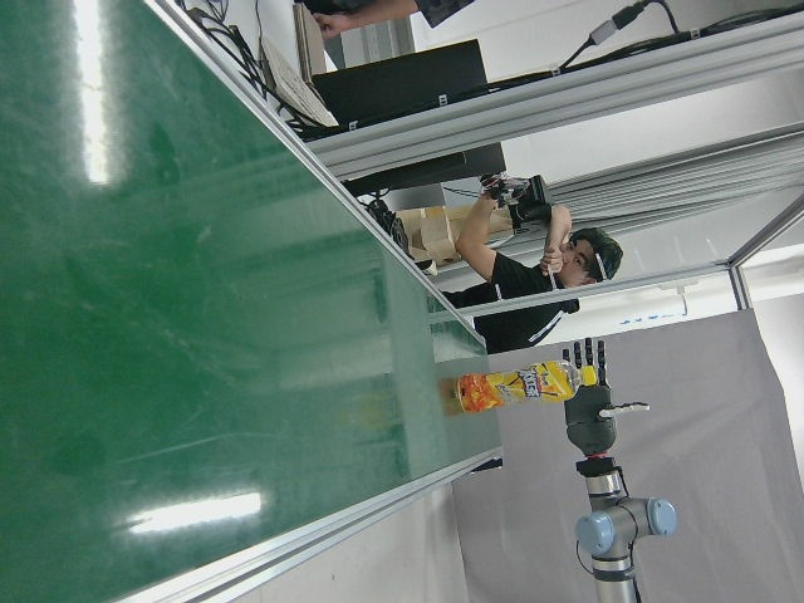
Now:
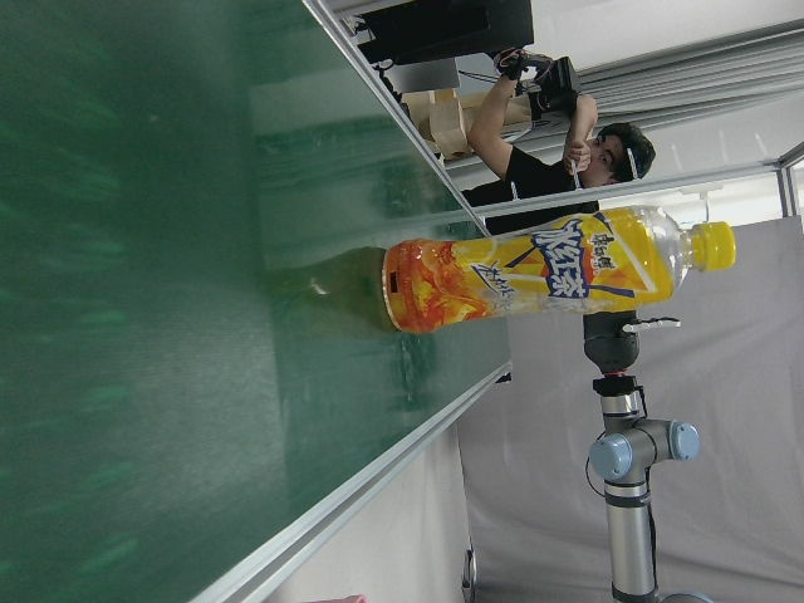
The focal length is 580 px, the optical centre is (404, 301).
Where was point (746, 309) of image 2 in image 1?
[712, 395]
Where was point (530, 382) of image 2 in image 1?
[524, 469]
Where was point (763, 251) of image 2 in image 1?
[721, 343]
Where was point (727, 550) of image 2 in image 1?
out of view
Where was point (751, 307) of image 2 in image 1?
[717, 393]
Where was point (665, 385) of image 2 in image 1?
[647, 467]
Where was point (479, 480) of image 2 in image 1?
[482, 567]
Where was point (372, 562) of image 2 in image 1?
out of view
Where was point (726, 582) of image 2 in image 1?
out of view
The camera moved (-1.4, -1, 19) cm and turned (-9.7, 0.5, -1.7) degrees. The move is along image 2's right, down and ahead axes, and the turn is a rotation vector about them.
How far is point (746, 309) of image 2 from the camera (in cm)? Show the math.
In image 1: (712, 395)
Lens distortion: small
With the camera's turn undone = (712, 395) rotated by (9.7, -0.5, 1.7) degrees = (700, 305)
Parallax in x = 700 − 746 = -46 px
Pixels from centre = 700 − 404 = 296 px
Depth = (focal length × move right − pixels from centre × move ahead) ÷ parallax = (580 × (-1.4) − 296 × 19) ÷ (-46) = (-812 − 5624) ÷ (-46) = -6436 ÷ (-46) = 139.9 cm
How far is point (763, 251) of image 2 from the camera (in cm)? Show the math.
In image 1: (721, 343)
Lens distortion: small
With the camera's turn undone = (721, 343) rotated by (9.7, -0.5, 1.7) degrees = (715, 254)
Parallax in x = 715 − 763 = -48 px
Pixels from centre = 715 − 404 = 311 px
Depth = (focal length × move right − pixels from centre × move ahead) ÷ parallax = (580 × (-1.4) − 311 × 19) ÷ (-48) = (-812 − 5909) ÷ (-48) = -6721 ÷ (-48) = 140.0 cm
